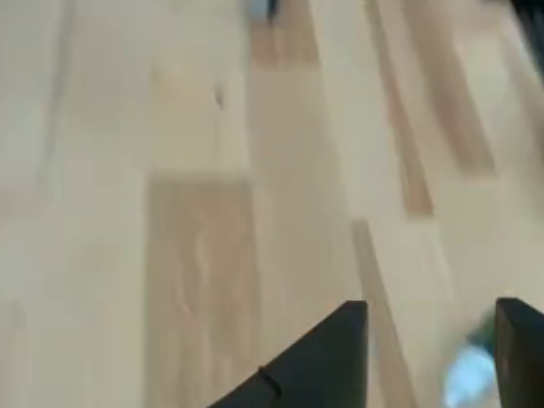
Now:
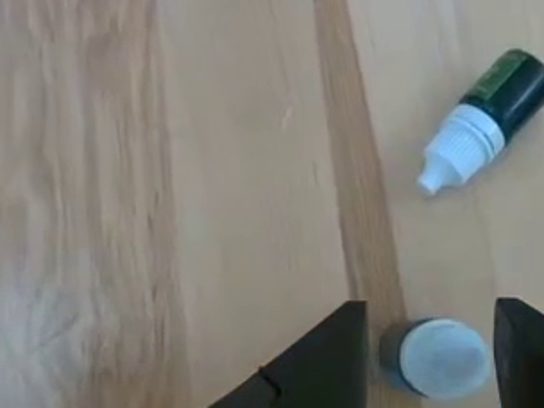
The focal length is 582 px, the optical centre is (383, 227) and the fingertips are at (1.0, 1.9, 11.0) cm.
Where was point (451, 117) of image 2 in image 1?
[461, 358]
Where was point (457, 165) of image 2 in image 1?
[468, 390]
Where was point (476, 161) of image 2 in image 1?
[481, 387]
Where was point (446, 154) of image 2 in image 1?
[460, 382]
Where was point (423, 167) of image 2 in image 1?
[444, 395]
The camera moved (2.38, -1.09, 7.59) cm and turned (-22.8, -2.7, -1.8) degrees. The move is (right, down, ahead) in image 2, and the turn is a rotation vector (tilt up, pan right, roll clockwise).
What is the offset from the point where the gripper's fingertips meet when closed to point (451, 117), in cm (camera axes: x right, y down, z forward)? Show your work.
Match in image 1: (461, 358)
Lens distortion: small
With the camera's turn undone = (461, 358) rotated by (22.8, 2.7, 1.8) degrees = (488, 126)
Parallax in x = 488 − 451 = 37 px
Pixels from centre = 488 − 383 = 105 px
Depth = (focal length × move right − pixels from centre × move ahead) ÷ parallax = (582 × 2.38 − 105 × 7.59) ÷ 37 = (1385.16 − 796.95) ÷ 37 = 588.21 ÷ 37 = 15.9 cm
Right of the camera = (x − centre x) × depth ÷ focal length = (451 − 383) × 15.9 ÷ 582 = 1.9 cm
Down from the camera = (y − centre y) × depth ÷ focal length = (117 − 227) × 15.9 ÷ 582 = -3.0 cm
Offset = (right, down, depth) − fingertips = (1.9, -3.0, 15.9) − (1.0, 1.9, 11.0) = (0.9, -4.9, 4.9) cm
Is that point where the fingertips would close? no
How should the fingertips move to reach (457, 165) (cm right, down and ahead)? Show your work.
Match in image 1: (468, 390)
Lens distortion: small
With the camera's turn undone = (468, 390) rotated by (22.8, 2.7, 1.8) degrees = (492, 157)
Parallax in x = 492 − 457 = 35 px
Pixels from centre = 492 − 383 = 109 px
Depth = (focal length × move right − pixels from centre × move ahead) ÷ parallax = (582 × 2.38 − 109 × 7.59) ÷ 35 = (1385.16 − 827.31) ÷ 35 = 557.85 ÷ 35 = 15.9 cm
Right of the camera = (x − centre x) × depth ÷ focal length = (457 − 383) × 15.9 ÷ 582 = 2.0 cm
Down from the camera = (y − centre y) × depth ÷ focal length = (165 − 227) × 15.9 ÷ 582 = -1.7 cm
Offset = (right, down, depth) − fingertips = (2.0, -1.7, 15.9) − (1.0, 1.9, 11.0) = (1.0, -3.6, 4.9) cm
Is that point where the fingertips would close? no
